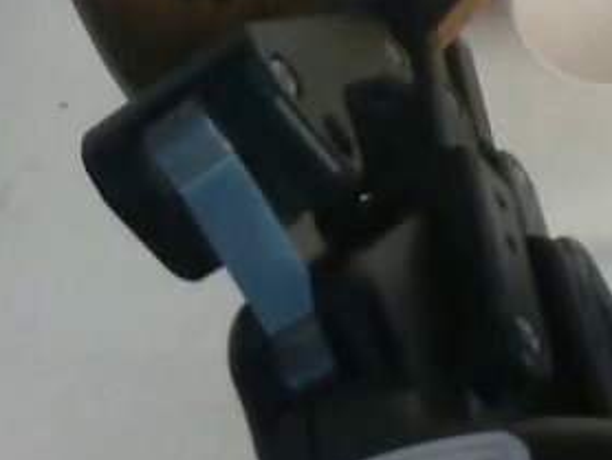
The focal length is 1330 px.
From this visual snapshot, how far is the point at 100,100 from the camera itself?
1.415 feet

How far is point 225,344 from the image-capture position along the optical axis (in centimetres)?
53.0

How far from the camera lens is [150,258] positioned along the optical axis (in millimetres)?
484

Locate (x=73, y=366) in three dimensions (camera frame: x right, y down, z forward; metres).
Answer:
(-0.089, 0.052, 0.507)

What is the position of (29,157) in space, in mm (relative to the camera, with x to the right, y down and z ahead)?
(-91, -24, 435)

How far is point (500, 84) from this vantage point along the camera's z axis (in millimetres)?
493

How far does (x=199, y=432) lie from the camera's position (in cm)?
56.0

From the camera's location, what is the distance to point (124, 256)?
1.574 feet

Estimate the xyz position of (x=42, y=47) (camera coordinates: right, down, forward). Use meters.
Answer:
(-0.081, -0.056, 0.410)

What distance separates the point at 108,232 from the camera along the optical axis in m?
0.470

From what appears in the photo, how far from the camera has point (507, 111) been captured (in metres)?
0.504

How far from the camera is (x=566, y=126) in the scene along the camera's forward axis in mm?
521
